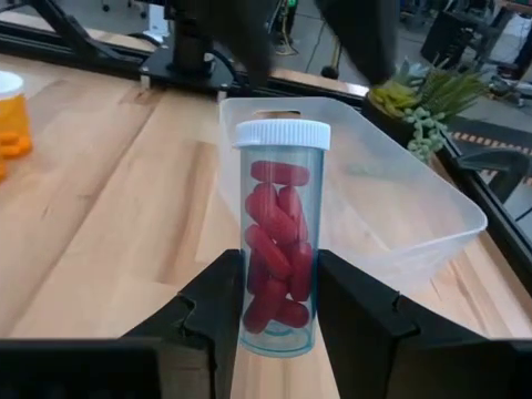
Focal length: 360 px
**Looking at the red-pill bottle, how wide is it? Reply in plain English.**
It measures about 2.1 cm.

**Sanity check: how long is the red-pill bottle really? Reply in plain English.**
Roughly 6.4 cm at its longest.

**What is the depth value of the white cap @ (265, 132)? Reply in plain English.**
About 9.5 cm from the camera.

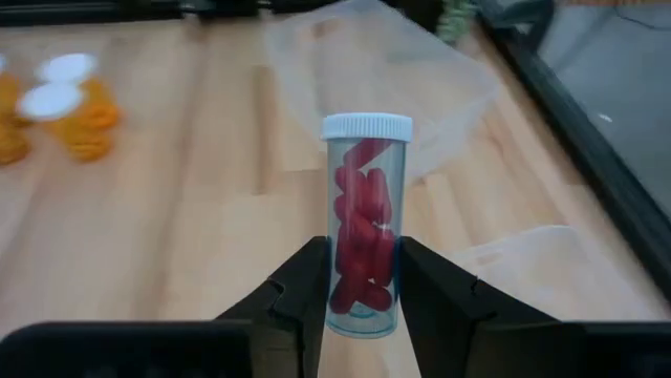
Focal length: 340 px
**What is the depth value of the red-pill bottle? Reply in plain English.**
About 9.5 cm from the camera.

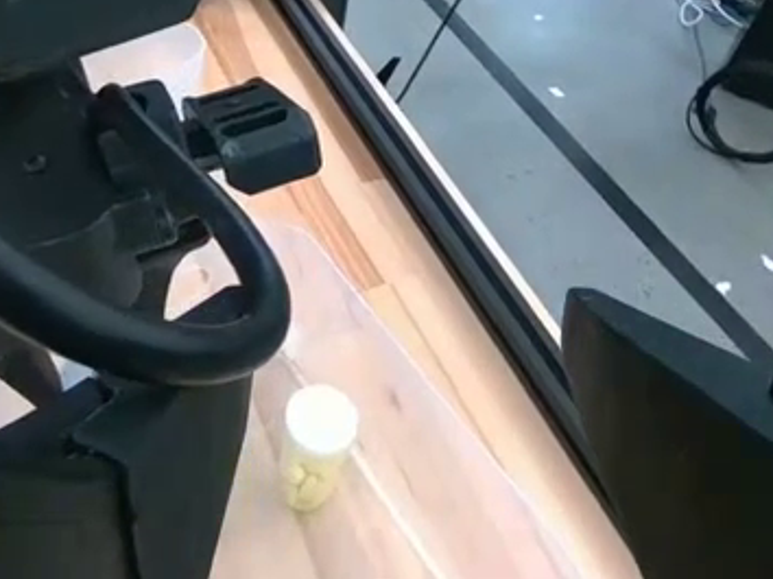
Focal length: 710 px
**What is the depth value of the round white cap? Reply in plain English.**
About 26.7 cm from the camera.

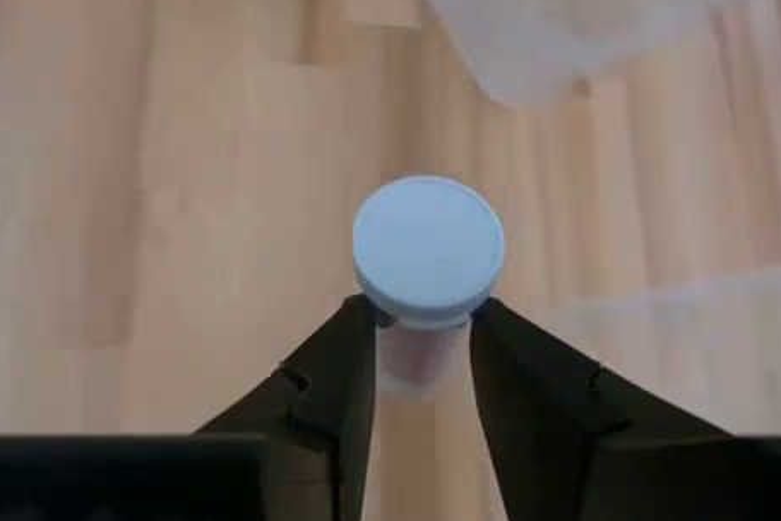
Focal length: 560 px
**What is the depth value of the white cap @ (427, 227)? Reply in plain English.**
About 9.3 cm from the camera.

